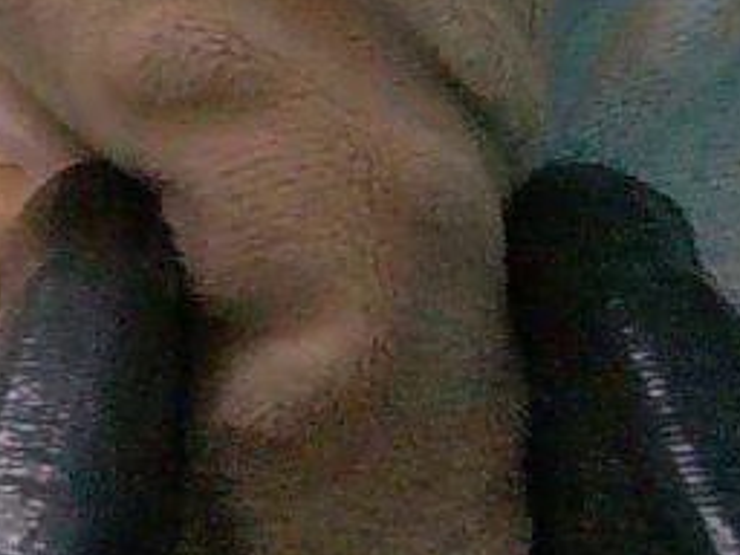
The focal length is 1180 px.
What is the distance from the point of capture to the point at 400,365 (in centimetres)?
7.5

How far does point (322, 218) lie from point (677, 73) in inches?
1.47

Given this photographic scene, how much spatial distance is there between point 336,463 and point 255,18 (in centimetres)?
2.9

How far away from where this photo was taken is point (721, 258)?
0.10 m

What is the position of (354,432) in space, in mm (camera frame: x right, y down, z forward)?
(-1, 10, 75)

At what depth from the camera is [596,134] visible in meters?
0.10

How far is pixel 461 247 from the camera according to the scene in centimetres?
7.8

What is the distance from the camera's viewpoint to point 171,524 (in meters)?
0.07

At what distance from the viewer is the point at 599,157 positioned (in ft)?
0.32

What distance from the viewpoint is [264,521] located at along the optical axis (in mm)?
76

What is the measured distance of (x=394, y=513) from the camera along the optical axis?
0.251ft

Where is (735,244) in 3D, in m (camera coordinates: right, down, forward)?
(0.029, -0.003, 0.099)

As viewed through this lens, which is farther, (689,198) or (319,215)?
(689,198)

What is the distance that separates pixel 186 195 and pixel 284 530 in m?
0.02

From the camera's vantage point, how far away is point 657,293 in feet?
0.23

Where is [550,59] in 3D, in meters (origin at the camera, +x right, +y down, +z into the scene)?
(0.014, -0.017, 0.092)
